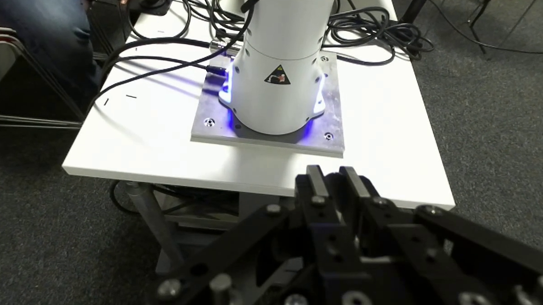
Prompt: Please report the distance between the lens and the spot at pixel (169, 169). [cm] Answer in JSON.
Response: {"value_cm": 49.7}

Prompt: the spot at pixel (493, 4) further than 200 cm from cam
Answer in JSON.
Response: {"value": true}

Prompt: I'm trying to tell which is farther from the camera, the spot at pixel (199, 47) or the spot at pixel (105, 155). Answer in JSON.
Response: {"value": "spot at pixel (199, 47)"}

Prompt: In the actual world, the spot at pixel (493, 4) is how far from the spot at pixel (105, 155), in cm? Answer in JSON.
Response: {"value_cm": 294.2}

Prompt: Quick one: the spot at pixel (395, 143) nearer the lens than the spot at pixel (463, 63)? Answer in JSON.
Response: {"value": true}

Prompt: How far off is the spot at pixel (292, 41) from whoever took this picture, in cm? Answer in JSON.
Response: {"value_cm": 40.5}

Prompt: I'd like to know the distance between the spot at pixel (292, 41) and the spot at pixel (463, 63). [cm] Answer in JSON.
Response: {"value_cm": 199.5}

